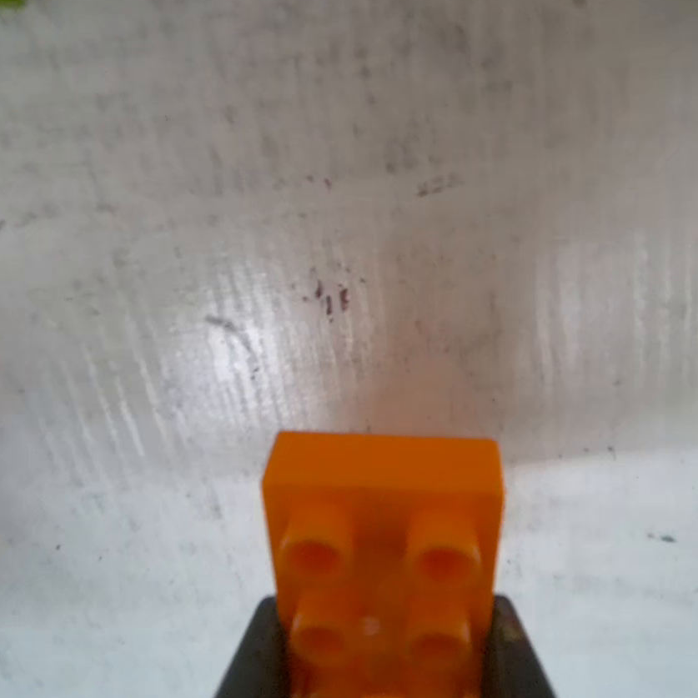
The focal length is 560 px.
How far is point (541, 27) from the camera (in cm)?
9.5
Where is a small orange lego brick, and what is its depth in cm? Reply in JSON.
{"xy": [382, 522], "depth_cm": 8.1}
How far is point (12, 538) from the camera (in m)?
0.133
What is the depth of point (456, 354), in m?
0.116
